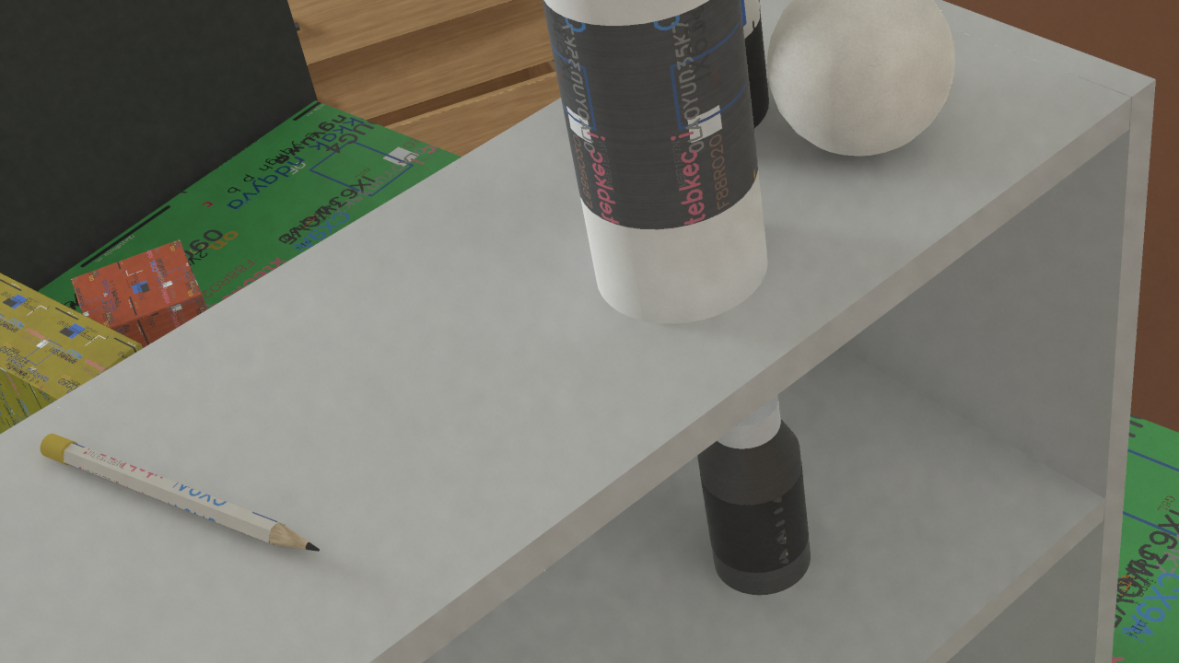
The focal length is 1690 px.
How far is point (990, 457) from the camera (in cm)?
79.0
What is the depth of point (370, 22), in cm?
230.4
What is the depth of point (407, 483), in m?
0.53
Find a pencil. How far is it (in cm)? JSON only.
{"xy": [172, 493], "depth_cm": 52.8}
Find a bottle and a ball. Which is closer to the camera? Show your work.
Bottle: pixel (756, 505), depth ≈ 71.1 cm
Ball: pixel (860, 71), depth ≈ 57.5 cm
Compare the depths: 57.5 < 71.1
Closer: ball
